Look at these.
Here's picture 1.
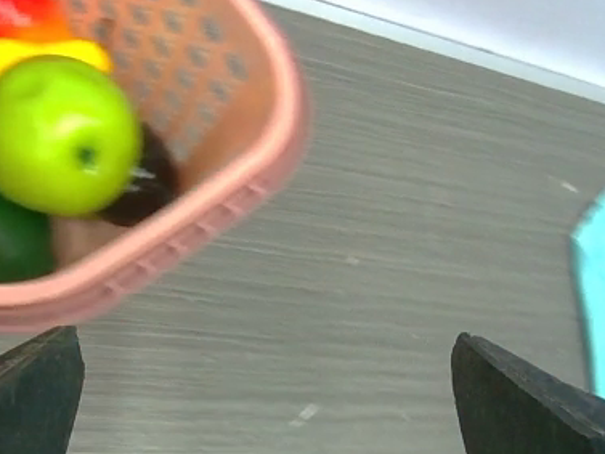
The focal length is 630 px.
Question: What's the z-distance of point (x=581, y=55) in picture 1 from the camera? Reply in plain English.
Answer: Maybe 65.5 cm.

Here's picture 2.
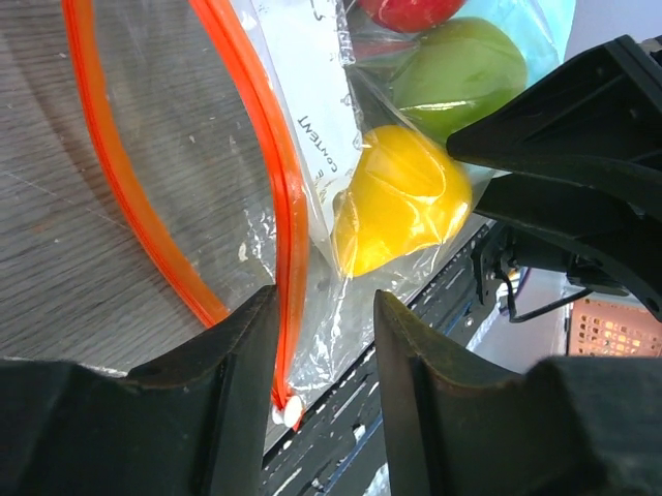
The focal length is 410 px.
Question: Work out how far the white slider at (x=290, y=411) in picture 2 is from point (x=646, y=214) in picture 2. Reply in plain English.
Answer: approx 20.5 cm

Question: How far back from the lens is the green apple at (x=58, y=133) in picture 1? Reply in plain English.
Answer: It's about 28.5 cm away.

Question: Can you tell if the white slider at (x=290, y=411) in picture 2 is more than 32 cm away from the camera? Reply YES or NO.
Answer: NO

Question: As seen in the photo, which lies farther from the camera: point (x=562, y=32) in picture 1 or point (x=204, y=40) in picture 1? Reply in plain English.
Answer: point (x=562, y=32) in picture 1

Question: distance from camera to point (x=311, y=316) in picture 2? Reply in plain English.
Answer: Close to 24.0 cm.

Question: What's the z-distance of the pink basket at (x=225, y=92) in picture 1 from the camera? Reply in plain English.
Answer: Approximately 33.1 cm.

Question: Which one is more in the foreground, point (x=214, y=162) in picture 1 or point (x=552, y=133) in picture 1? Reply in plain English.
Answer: Point (x=214, y=162) in picture 1 is nearer.

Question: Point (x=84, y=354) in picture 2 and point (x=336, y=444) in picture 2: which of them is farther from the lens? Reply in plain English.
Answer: Point (x=336, y=444) in picture 2.

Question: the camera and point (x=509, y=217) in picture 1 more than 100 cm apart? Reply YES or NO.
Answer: NO

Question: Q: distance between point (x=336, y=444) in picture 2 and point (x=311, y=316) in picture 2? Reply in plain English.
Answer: 10.3 cm or so.

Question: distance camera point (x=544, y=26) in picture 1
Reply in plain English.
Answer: About 61.2 cm from the camera.

